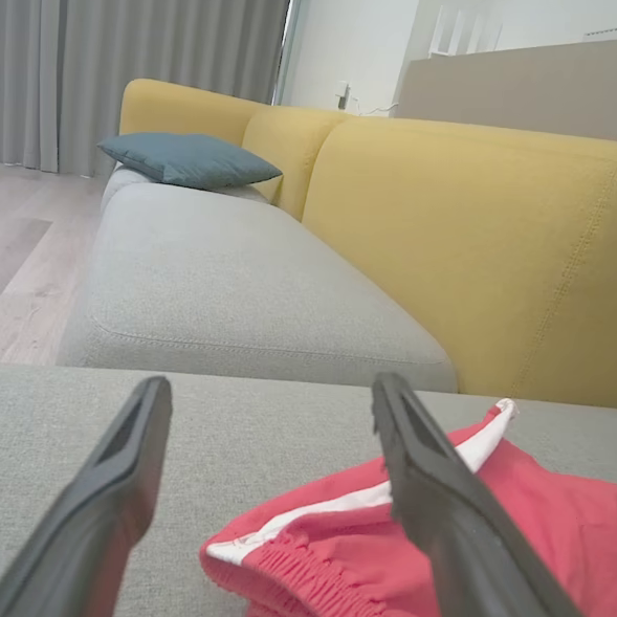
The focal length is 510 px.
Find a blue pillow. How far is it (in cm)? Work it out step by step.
Location: (191, 160)
Edges: (100, 144), (282, 176)
Size in pixels = √((282 − 100)² + (176 − 144)²) = 185 px
Physical size ≈ 66.0 cm
Distance from the camera = focal length × physical size ÷ size in pixels = 510 × 66.0 ÷ 185 = 181.9 cm
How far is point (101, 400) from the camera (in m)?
0.412
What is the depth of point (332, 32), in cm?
253.8
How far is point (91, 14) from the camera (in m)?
3.152
